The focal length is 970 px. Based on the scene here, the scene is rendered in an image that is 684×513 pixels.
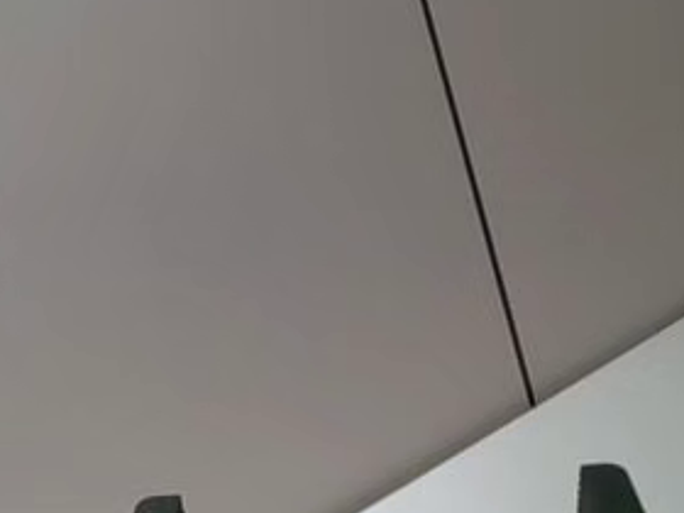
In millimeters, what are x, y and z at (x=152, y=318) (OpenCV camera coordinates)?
(-96, 31, 494)

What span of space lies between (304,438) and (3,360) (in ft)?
0.563

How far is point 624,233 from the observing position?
627 millimetres

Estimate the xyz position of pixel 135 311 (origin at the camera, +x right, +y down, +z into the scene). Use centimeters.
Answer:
(-10.4, 2.7, 48.9)

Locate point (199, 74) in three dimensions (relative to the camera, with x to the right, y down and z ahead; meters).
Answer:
(-0.071, -0.091, 0.478)

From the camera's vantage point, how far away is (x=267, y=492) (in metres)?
0.544

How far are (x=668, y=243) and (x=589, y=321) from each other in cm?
8.0

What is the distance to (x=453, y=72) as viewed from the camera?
1.786 feet

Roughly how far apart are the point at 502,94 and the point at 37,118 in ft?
0.867

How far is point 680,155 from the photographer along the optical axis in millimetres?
635

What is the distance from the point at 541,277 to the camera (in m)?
0.603

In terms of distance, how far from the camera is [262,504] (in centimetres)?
54.4

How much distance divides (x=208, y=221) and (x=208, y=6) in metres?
0.109

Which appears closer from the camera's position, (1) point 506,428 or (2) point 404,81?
(2) point 404,81

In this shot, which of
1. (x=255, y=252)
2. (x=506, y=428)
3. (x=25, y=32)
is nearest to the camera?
(x=25, y=32)

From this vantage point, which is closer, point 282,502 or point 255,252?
point 255,252

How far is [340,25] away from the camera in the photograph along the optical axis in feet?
1.664

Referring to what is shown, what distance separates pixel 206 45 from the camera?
0.477 meters

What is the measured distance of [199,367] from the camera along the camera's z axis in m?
0.511

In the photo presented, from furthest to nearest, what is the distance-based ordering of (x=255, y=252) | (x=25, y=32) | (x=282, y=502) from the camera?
(x=282, y=502) → (x=255, y=252) → (x=25, y=32)

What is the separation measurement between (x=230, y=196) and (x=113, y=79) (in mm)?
85

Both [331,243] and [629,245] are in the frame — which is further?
[629,245]

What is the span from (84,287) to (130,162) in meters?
0.065
